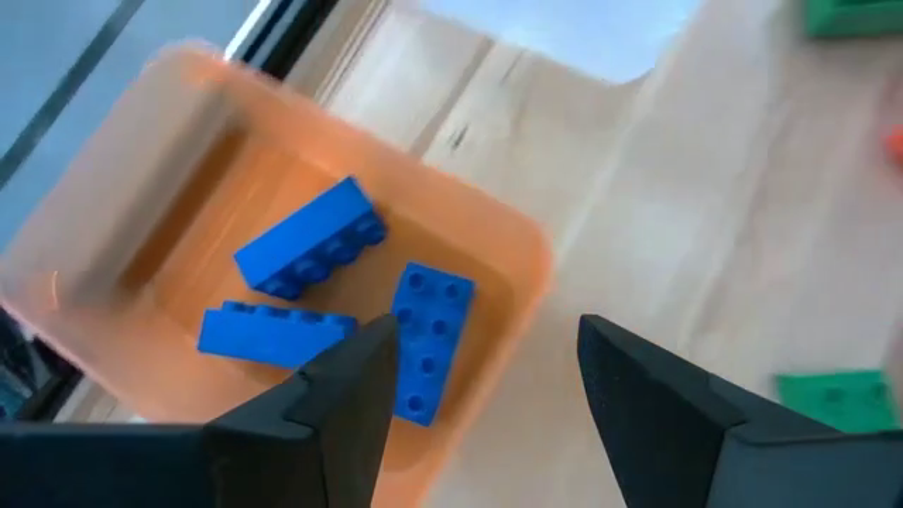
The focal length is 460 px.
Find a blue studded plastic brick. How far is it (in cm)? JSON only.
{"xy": [315, 242], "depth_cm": 19.5}
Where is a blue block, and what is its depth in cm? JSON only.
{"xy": [261, 333], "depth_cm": 18.9}
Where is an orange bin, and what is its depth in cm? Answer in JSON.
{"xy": [212, 153], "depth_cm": 23.6}
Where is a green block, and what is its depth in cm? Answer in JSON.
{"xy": [854, 26], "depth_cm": 21.2}
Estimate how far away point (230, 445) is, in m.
0.04
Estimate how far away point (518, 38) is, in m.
0.24
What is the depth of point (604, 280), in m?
0.21
